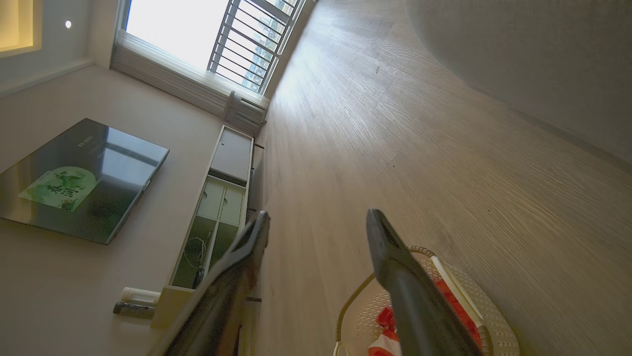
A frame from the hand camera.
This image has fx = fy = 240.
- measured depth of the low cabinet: 167 centimeters
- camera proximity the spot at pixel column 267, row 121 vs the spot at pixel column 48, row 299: the spot at pixel column 48, row 299
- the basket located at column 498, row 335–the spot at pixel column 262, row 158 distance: 255 centimeters
